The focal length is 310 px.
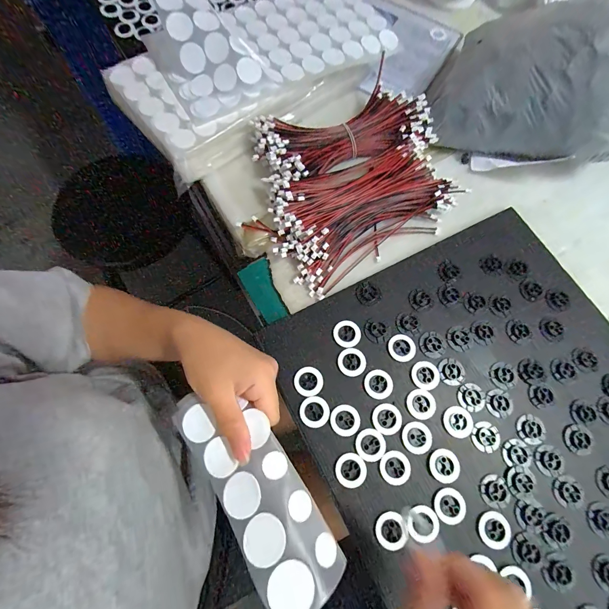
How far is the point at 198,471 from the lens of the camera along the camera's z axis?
38.2cm

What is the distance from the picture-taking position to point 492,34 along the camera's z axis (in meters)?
0.376

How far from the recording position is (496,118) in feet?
1.218

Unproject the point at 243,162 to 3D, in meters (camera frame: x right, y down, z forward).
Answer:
(-0.082, -0.192, 0.419)

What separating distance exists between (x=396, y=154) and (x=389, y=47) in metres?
0.160

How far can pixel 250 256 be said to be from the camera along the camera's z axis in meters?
0.374

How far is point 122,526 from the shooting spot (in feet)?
0.784

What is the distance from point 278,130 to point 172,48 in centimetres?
17.4

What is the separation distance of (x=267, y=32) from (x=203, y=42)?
9.7cm

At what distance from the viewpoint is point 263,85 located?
379 mm

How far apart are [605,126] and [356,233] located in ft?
0.941

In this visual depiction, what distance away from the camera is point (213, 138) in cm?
37.3

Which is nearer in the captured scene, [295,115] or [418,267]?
[418,267]

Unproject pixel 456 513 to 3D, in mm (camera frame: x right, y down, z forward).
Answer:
(136, 187, 278)

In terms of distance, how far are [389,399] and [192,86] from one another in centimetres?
43.1

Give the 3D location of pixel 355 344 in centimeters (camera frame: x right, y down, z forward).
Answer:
(5.3, 4.2, 32.6)

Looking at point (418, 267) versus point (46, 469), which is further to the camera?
point (418, 267)

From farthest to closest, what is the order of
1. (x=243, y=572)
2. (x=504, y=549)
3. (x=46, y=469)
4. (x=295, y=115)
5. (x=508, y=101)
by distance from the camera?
(x=295, y=115)
(x=508, y=101)
(x=243, y=572)
(x=504, y=549)
(x=46, y=469)

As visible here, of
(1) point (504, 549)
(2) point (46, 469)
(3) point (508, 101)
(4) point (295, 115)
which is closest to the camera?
(2) point (46, 469)

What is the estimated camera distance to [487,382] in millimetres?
320

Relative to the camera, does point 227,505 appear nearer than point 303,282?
Yes

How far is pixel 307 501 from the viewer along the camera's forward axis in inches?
8.56
